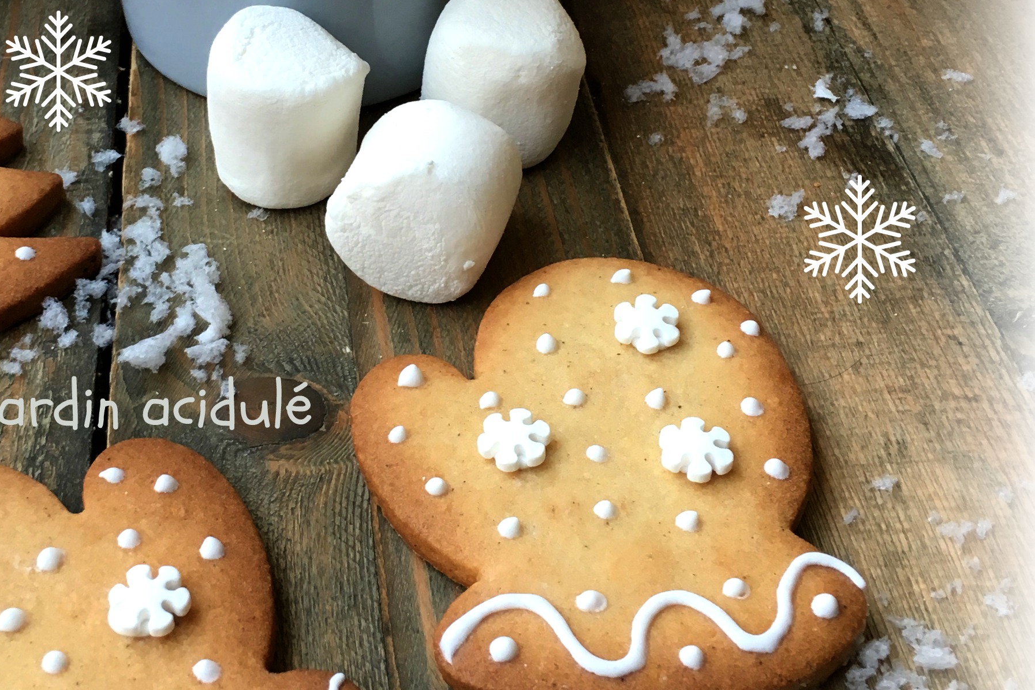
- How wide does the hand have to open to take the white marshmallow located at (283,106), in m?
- 0.027 m.
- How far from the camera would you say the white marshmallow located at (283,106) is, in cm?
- 35.6 cm.
